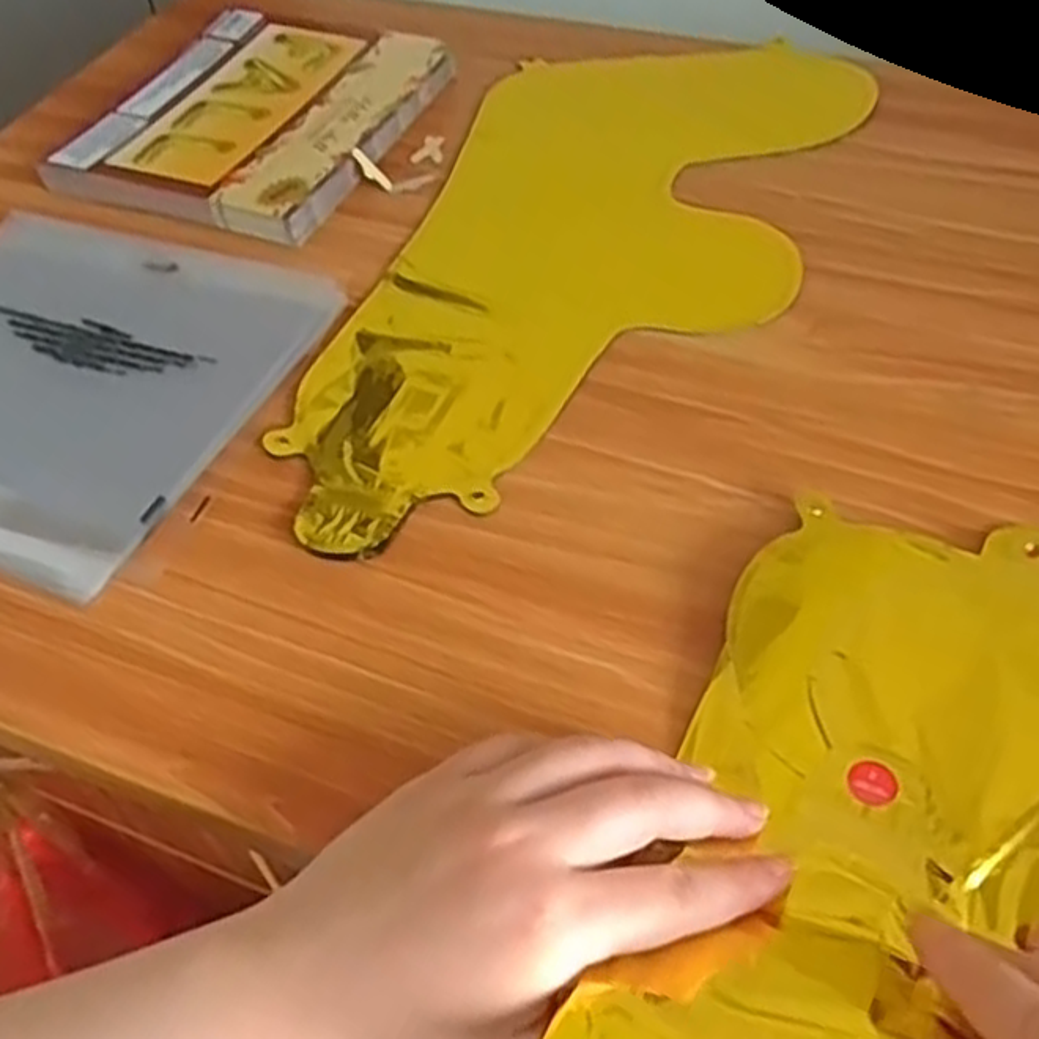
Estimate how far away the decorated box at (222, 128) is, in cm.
61.0
